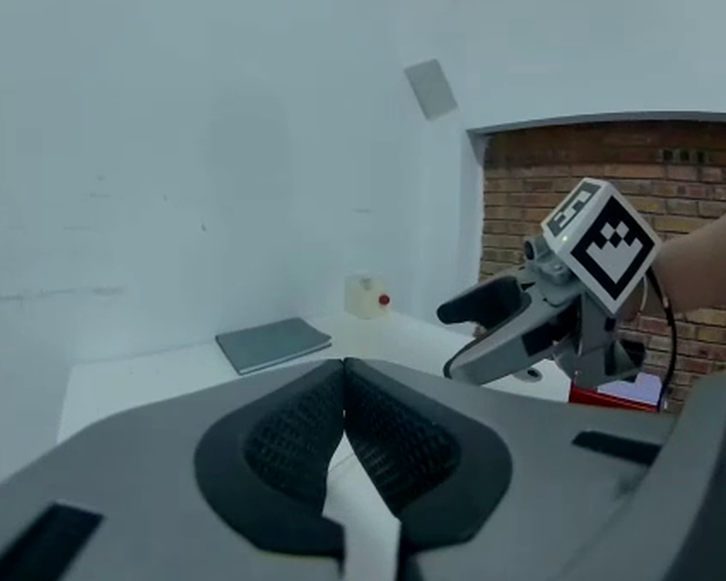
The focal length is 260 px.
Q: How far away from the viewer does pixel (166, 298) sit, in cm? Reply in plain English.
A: From where the picture was taken, pixel (166, 298) is about 45.9 cm away.
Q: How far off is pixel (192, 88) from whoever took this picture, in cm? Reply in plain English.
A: The distance between the lens and pixel (192, 88) is 36.3 cm.
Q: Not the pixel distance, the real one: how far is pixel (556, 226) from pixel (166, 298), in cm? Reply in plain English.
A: A string stretched from pixel (556, 226) to pixel (166, 298) would measure 63.6 cm.
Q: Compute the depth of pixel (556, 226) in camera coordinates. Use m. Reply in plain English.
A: Seen from the camera, pixel (556, 226) lies at a depth of 0.188 m.
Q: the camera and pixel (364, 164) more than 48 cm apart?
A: Yes.
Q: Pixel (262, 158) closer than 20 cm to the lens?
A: No.
